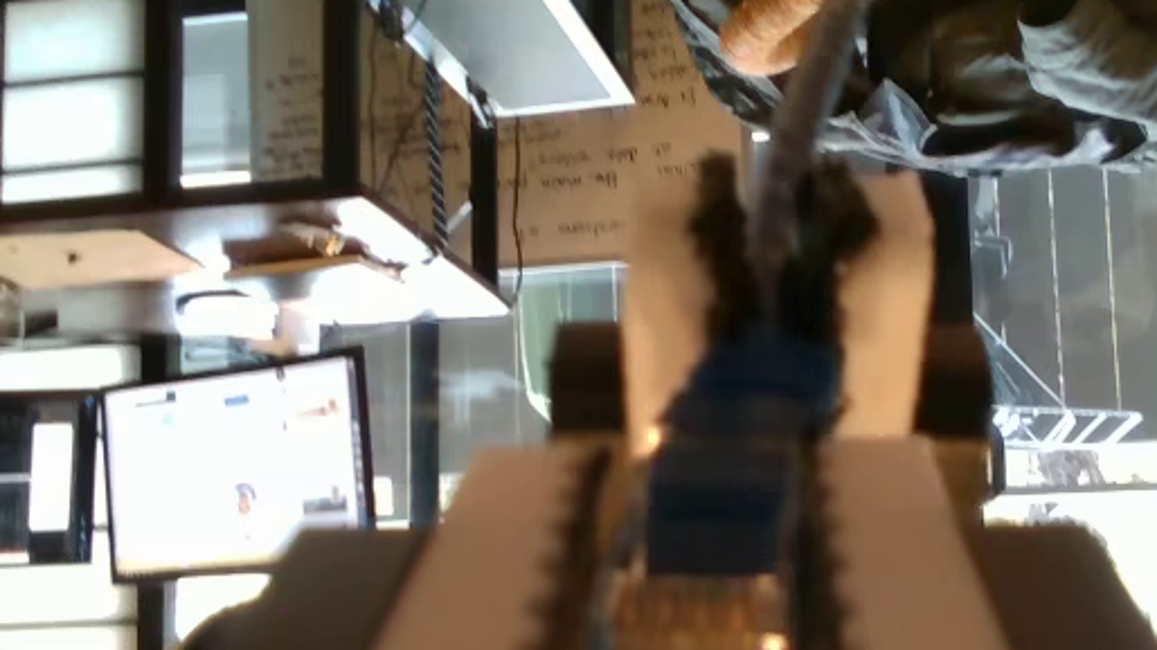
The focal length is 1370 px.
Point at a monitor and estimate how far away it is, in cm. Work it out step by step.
Pixel: (237, 459)
Endpoints: (107, 478), (367, 454)
Size in the image = sqrt((367 - 107)**2 + (478 - 454)**2) = 261 px
Real size ~ 37.6 cm
Depth = focal length * real size / size in the image = 1370 * 37.6 / 261 = 197.4 cm
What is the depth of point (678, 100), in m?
2.432
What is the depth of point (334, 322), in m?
2.231
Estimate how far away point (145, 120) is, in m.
2.439
